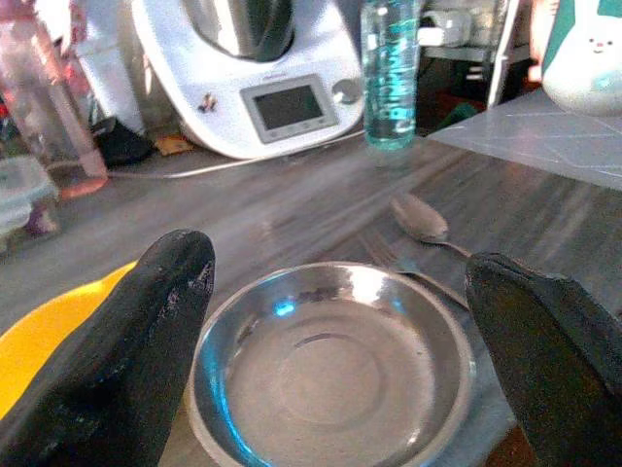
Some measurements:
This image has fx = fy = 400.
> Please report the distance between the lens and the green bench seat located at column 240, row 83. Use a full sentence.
I'd need a view that shows the green bench seat, and this one doesn't.
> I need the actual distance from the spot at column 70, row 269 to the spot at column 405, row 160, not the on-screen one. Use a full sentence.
Taking depth into account, the spot at column 70, row 269 and the spot at column 405, row 160 are 16 inches apart.
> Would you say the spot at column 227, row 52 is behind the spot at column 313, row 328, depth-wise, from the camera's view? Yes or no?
Yes
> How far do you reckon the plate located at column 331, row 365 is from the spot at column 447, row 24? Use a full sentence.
From the plate located at column 331, row 365 to the spot at column 447, row 24 it is 28 inches.
